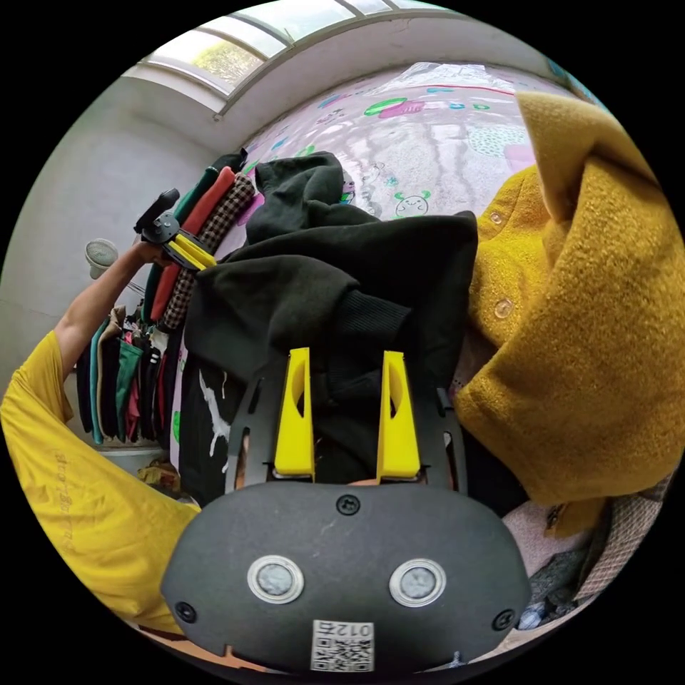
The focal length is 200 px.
<question>Depth reading at the spot at (474,201)?
1. 0.182 m 2. 0.274 m</question>
<answer>1</answer>
<question>Say the depth of the spot at (359,262).
1. 0.100 m 2. 0.311 m 3. 0.177 m</question>
<answer>3</answer>
<question>I'd like the distance from the camera to the spot at (519,316).
1. 0.067 m 2. 0.102 m</question>
<answer>2</answer>
<question>Which has the larger depth value, the spot at (515,349) or the spot at (270,187)?
1. the spot at (270,187) 2. the spot at (515,349)</question>
<answer>1</answer>
